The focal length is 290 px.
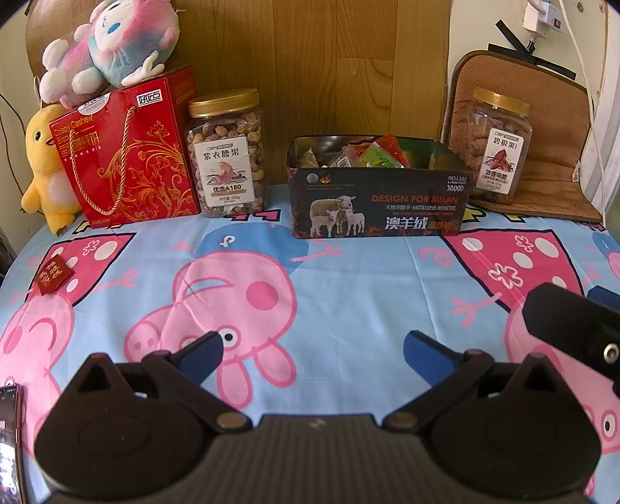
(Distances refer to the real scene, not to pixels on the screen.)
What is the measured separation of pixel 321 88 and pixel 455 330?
371 millimetres

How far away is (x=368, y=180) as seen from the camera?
10.66 inches

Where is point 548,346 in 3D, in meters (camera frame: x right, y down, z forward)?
(0.216, 0.075, 0.198)

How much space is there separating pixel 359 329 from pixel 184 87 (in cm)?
34.2

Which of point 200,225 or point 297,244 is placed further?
point 200,225

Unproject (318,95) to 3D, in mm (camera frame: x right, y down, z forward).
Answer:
(1, -257, 379)

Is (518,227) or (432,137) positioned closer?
(518,227)

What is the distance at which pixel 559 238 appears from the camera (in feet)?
1.015

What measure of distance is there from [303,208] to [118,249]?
24.9 centimetres

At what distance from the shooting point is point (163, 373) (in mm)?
72

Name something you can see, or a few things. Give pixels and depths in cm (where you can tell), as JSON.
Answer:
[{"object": "red gift box", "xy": [123, 151], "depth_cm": 26.3}, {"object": "open dark box", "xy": [378, 207], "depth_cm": 29.1}, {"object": "brown mat", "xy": [542, 135], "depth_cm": 37.6}, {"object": "small red packet", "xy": [55, 274]}, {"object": "cartoon-print cloth", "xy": [349, 279], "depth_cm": 26.9}, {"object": "gold-lidded nut jar", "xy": [226, 154], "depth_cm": 30.0}]

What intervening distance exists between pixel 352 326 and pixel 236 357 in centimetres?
9.6

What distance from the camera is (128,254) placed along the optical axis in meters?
0.301

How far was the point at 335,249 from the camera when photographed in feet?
0.985

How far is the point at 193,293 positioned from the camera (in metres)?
0.258

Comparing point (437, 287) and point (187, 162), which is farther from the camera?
point (187, 162)

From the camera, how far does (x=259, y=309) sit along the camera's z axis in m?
0.245

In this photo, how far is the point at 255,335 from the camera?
22.6 centimetres
